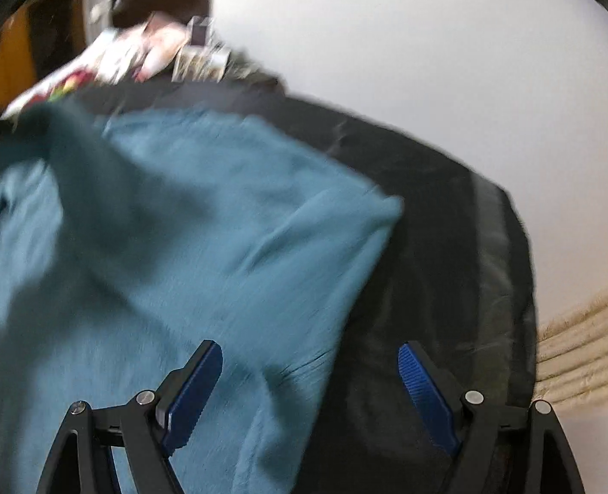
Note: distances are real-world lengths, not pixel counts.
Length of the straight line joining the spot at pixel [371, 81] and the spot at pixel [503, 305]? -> 77.7 centimetres
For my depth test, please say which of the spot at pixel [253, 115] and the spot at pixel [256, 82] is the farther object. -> The spot at pixel [256, 82]
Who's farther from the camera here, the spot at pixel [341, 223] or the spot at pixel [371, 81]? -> The spot at pixel [371, 81]
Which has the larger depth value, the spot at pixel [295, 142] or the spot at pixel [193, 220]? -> The spot at pixel [295, 142]
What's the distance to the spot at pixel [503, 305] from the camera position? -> 21.7 centimetres
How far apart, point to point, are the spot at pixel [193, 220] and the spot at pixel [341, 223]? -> 12.4 centimetres
